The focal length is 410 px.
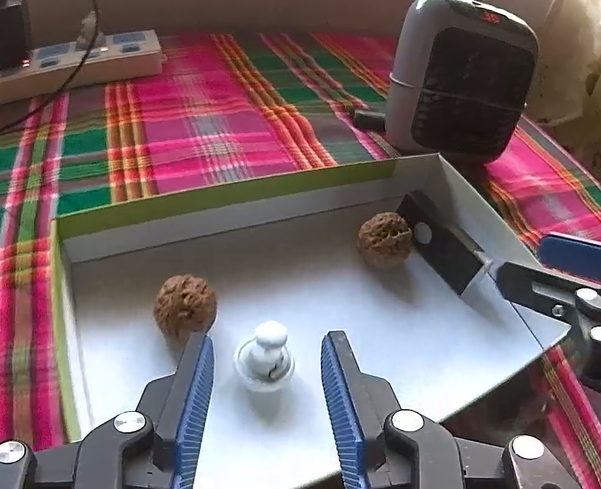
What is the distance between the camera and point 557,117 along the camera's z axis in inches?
26.34

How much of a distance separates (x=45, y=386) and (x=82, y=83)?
0.295m

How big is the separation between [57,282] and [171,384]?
93mm

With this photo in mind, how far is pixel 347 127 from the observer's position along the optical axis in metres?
0.332

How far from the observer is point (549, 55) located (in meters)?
0.636

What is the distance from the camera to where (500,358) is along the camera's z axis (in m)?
0.200

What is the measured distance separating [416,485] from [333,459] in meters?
0.101

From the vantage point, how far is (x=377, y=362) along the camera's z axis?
0.189 metres

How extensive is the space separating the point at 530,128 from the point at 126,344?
49.0cm

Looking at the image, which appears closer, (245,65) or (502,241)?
(502,241)

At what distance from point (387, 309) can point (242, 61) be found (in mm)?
323

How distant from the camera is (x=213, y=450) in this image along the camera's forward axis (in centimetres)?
14.7

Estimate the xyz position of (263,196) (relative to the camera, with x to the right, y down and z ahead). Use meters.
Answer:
(-0.020, -0.026, 0.221)

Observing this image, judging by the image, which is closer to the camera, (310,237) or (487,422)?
(487,422)

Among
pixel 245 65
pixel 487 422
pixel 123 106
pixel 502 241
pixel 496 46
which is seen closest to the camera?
pixel 487 422

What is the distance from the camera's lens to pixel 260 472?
14.4cm

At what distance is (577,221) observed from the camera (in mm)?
311

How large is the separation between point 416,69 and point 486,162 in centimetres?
11.4

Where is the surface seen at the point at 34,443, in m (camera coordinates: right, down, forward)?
(-0.110, 0.086, 0.129)

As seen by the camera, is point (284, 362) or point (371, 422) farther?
point (284, 362)

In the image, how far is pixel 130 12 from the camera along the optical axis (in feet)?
1.382

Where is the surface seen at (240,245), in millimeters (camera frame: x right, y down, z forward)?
(-33, 1, 222)

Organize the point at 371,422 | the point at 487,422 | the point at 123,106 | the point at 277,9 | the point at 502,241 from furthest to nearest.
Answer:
the point at 277,9
the point at 123,106
the point at 502,241
the point at 487,422
the point at 371,422
